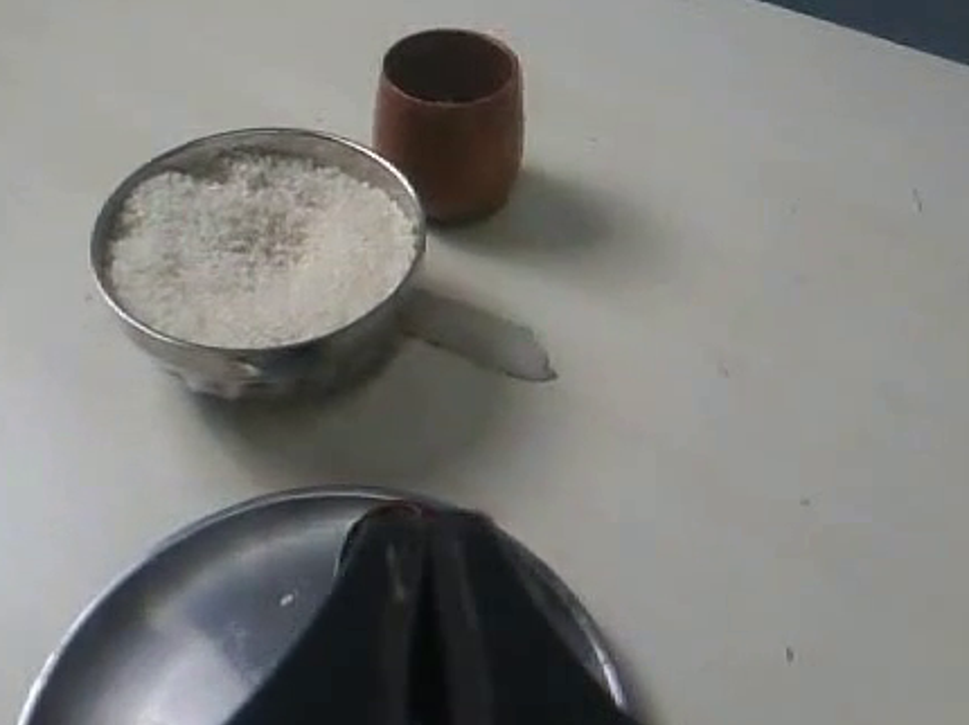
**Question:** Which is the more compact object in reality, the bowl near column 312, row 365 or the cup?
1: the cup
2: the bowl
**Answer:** 1

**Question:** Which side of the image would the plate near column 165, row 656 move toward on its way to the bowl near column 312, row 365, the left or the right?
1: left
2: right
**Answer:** 2

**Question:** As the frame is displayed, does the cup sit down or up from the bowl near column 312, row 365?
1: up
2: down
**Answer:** 1

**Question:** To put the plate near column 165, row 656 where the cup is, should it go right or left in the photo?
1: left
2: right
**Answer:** 2

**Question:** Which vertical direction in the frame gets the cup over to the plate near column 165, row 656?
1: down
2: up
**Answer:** 1

